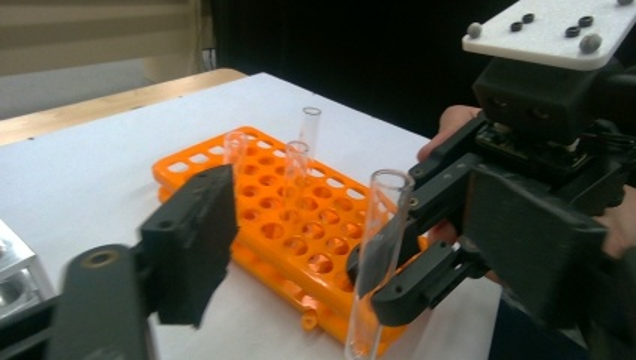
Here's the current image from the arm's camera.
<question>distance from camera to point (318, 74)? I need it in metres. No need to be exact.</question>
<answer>Point (318, 74) sits about 1.33 m away.</answer>
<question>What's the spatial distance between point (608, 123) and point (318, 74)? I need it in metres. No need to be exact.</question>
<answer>Around 1.27 m, point to point.</answer>
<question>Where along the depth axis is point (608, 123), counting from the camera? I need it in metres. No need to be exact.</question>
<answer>Point (608, 123) sits about 0.14 m away.</answer>
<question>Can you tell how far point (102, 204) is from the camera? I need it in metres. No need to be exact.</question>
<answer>It's about 0.30 m away.</answer>
